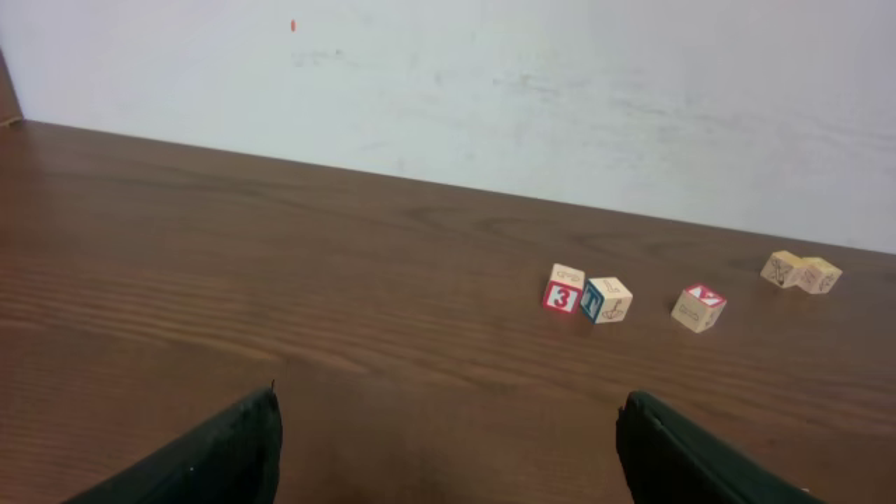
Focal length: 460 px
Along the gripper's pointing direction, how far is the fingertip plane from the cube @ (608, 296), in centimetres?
26.2 centimetres.
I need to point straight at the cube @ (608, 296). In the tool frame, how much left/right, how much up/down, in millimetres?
Right: 134 millimetres; down: 132 millimetres.
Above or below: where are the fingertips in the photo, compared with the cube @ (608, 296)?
Below.
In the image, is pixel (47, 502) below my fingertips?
Yes.
